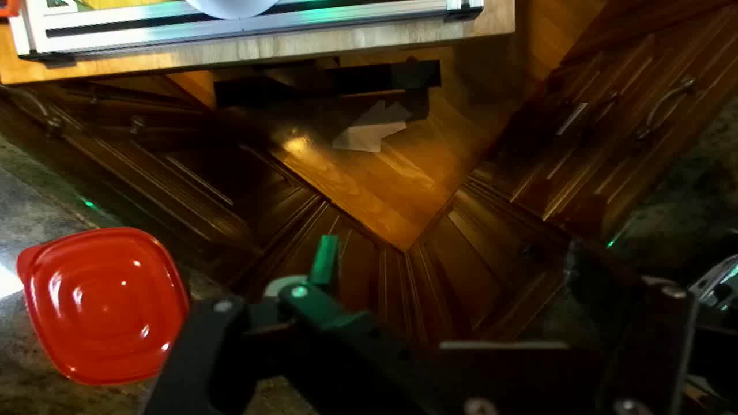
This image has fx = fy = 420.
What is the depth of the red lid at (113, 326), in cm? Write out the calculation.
True span ≈ 15.7 cm
Edges: (88, 231), (128, 381)
Span in pixels = √((128 - 88)² + (381 - 231)²) = 155 px
Distance = focal length · true span / span in pixels = 420 · 15.7 / 155 = 42.5 cm
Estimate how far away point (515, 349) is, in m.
0.097
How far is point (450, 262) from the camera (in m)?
0.792
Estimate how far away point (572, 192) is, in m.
0.513
